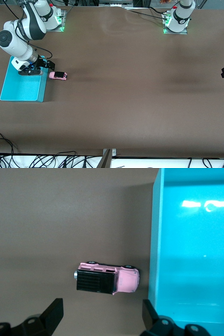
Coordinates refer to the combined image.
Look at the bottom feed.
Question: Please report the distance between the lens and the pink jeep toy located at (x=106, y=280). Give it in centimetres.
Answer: Estimated at 25.3 centimetres.

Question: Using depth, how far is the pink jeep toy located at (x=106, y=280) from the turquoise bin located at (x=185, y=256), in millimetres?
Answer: 172 millimetres

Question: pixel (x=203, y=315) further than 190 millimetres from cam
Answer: Yes.

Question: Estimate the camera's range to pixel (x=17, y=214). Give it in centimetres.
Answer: I'd estimate 29.6 centimetres.

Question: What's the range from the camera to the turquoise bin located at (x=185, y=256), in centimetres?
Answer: That's 28.2 centimetres.

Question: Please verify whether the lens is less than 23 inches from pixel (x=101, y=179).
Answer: Yes.

